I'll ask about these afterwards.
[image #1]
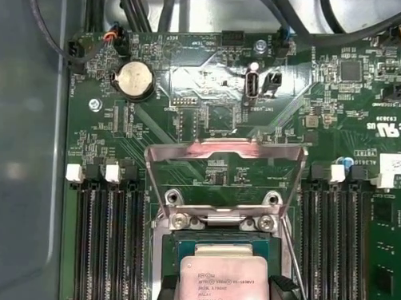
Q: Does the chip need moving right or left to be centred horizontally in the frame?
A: Left
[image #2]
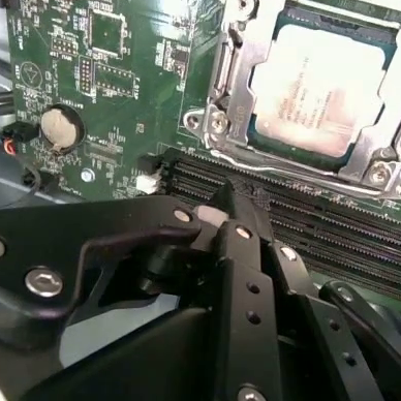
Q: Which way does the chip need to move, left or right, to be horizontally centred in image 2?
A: Left
